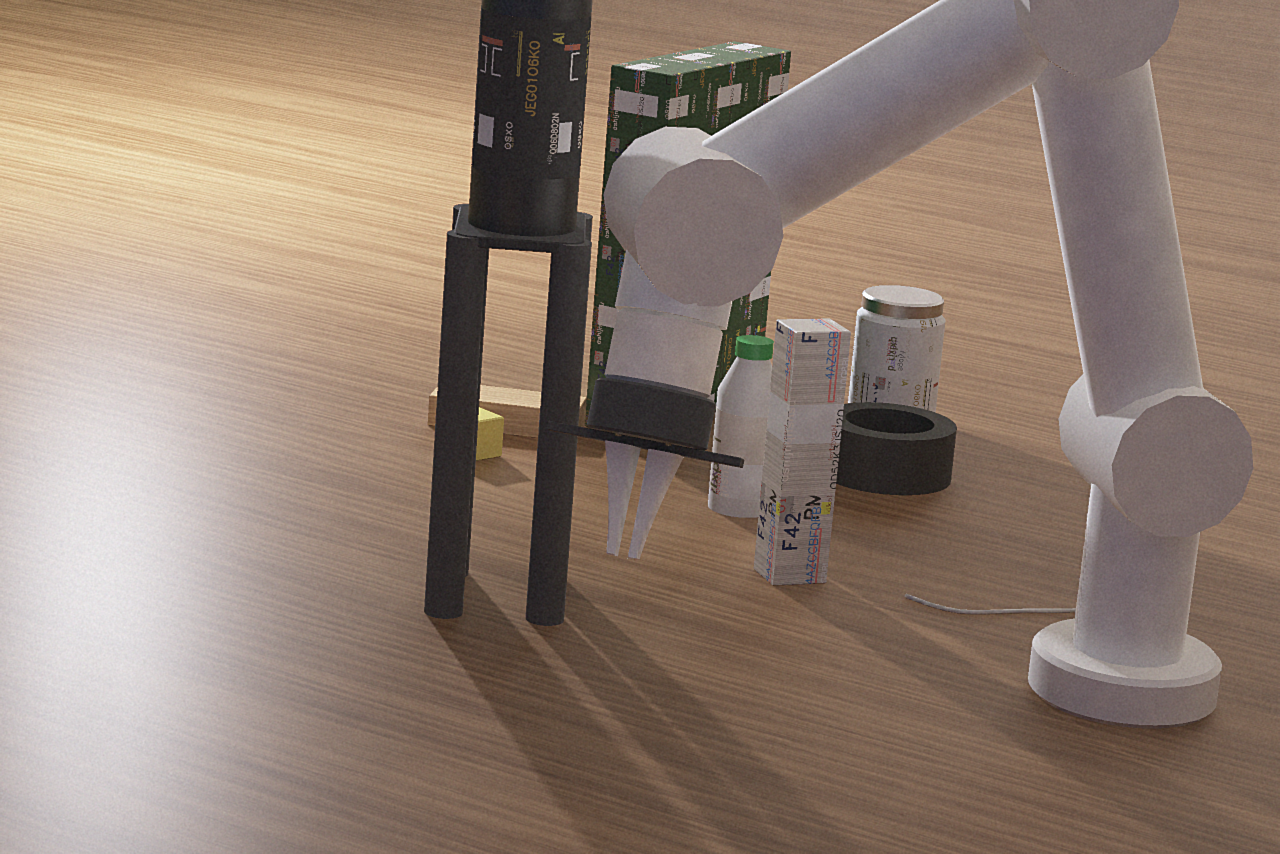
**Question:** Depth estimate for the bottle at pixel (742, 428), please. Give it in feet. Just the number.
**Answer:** 7.8

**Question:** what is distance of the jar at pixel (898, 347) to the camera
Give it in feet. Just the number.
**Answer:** 8.7

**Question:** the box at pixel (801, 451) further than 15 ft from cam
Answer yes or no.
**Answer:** No

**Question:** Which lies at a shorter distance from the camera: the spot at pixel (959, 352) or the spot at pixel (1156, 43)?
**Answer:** spot at pixel (1156, 43)

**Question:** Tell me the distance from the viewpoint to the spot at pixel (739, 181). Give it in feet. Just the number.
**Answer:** 6.3

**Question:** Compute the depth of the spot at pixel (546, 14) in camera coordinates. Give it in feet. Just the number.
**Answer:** 6.6

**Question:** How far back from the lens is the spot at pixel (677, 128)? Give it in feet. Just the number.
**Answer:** 6.6

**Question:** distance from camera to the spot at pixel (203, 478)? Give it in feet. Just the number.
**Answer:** 7.8

